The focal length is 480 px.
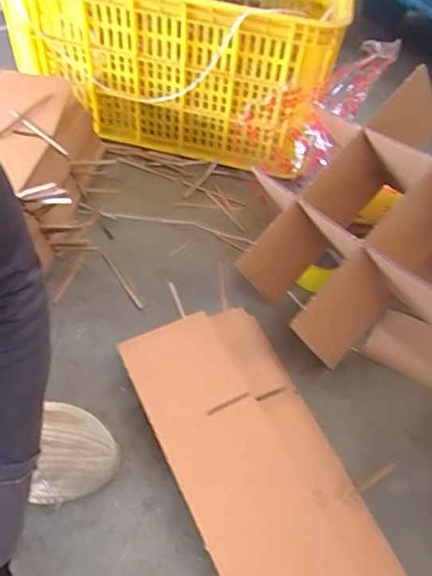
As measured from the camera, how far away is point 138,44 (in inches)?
29.23

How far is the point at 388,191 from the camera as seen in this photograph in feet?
2.446

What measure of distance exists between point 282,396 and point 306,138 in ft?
1.346

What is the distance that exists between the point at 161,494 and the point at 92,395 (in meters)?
0.149

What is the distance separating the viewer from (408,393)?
67.3 cm

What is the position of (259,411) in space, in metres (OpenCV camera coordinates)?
(0.053, 0.148, 0.596)

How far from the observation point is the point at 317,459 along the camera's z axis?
0.582 meters

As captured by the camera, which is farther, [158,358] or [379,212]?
[379,212]

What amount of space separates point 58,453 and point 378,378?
42.5 centimetres

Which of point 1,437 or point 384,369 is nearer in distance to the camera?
point 1,437

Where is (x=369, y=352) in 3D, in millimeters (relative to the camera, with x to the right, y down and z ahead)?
(219, 91, 694)

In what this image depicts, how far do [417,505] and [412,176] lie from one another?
40.6 centimetres

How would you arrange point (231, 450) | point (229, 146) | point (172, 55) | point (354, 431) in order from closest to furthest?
1. point (231, 450)
2. point (354, 431)
3. point (172, 55)
4. point (229, 146)

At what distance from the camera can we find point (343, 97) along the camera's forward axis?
2.321 feet

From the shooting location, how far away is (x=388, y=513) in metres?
0.597

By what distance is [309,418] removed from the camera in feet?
2.052

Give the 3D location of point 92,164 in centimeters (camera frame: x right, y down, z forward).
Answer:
(-20.8, -20.8, 80.5)

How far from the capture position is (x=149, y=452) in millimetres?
599

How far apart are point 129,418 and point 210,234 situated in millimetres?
334

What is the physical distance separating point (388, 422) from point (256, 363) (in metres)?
0.195

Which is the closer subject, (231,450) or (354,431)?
(231,450)

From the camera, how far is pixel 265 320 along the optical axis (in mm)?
722

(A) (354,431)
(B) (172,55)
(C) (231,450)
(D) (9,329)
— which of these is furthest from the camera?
(B) (172,55)
